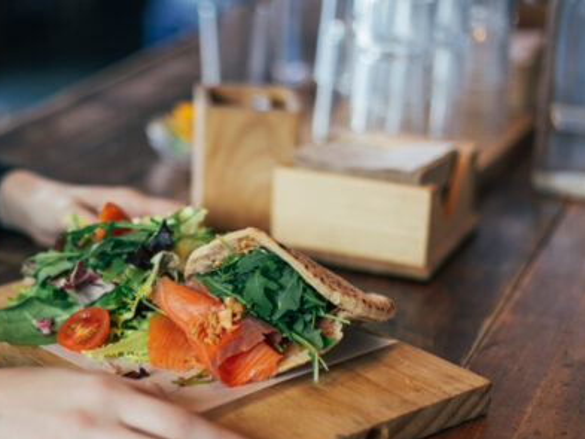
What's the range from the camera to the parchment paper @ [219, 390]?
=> About 88.9 centimeters.
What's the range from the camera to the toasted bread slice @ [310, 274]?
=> About 89.2 centimeters.
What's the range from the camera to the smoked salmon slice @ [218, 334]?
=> About 89.2 centimeters.
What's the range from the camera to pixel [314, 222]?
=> About 115.1 centimeters.
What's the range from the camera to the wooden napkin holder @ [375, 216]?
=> About 112.8 centimeters.
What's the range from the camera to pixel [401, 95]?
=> About 130.1 centimeters.
